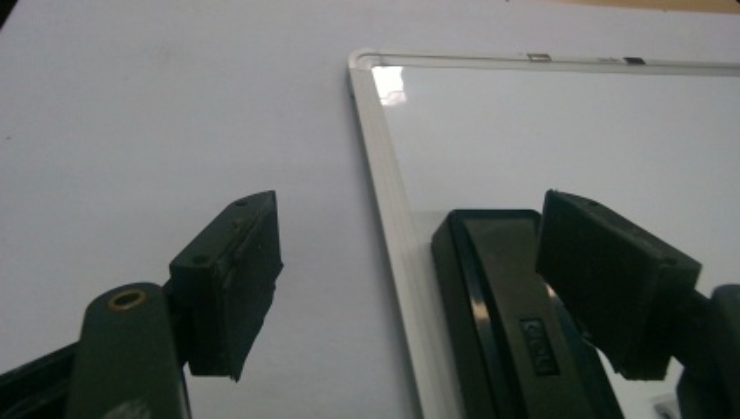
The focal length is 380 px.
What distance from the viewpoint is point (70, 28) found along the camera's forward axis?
25.8 centimetres

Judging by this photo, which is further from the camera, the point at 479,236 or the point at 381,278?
the point at 381,278

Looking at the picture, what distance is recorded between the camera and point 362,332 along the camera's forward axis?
176mm

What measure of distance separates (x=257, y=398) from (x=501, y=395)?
97 millimetres

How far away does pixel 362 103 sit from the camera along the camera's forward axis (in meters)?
0.244

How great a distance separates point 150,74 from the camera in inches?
9.70

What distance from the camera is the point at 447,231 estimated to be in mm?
173

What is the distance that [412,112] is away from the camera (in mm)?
254

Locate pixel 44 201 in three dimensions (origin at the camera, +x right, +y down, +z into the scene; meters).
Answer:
(-0.163, -0.004, 0.188)

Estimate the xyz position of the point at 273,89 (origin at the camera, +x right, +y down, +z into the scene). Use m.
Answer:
(-0.066, -0.081, 0.256)

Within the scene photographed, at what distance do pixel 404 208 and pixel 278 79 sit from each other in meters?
0.134

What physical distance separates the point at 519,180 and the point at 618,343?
6.87 inches

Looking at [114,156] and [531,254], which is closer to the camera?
[531,254]

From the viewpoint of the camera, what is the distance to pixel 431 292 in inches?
7.16

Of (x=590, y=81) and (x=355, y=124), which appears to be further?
(x=590, y=81)

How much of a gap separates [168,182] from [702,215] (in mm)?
330

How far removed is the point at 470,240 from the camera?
6.57 inches

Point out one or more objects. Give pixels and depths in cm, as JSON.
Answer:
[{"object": "eraser", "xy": [487, 288], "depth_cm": 15.6}]
